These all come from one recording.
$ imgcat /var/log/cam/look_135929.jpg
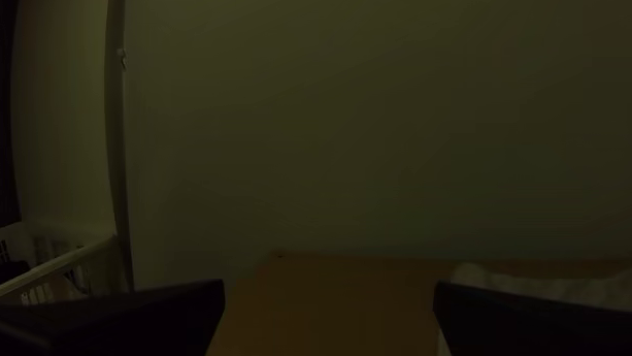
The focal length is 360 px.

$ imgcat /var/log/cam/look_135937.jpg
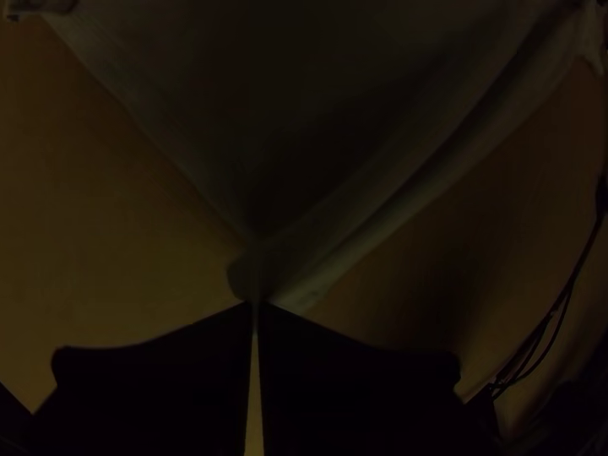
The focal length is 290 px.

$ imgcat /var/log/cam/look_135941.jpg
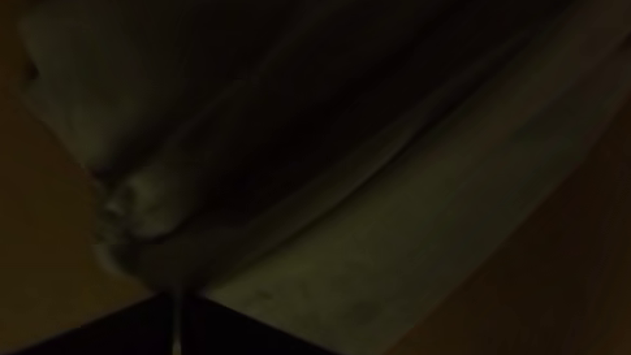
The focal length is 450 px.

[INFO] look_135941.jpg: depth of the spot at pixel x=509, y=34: 18 cm
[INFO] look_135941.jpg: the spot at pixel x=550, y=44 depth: 18 cm
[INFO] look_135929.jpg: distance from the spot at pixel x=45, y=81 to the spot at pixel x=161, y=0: 44 cm
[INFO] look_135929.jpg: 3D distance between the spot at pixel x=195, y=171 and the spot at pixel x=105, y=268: 37 cm
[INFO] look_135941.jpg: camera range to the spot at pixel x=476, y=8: 18 cm
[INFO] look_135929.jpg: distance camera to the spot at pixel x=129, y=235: 74 cm
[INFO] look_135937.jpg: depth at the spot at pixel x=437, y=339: 18 cm
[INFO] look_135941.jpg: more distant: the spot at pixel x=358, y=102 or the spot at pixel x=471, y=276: The spot at pixel x=471, y=276
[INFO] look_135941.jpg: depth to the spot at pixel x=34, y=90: 15 cm
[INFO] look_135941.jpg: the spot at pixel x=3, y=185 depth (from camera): 16 cm
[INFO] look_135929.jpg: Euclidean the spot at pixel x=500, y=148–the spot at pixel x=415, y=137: 14 cm
